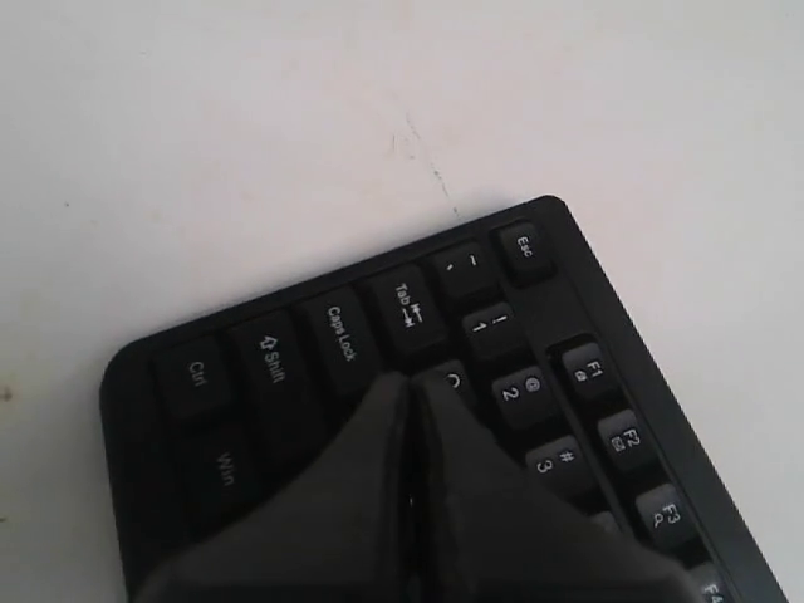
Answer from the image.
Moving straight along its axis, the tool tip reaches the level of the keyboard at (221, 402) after 0.034 meters.
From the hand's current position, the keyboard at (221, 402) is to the left.
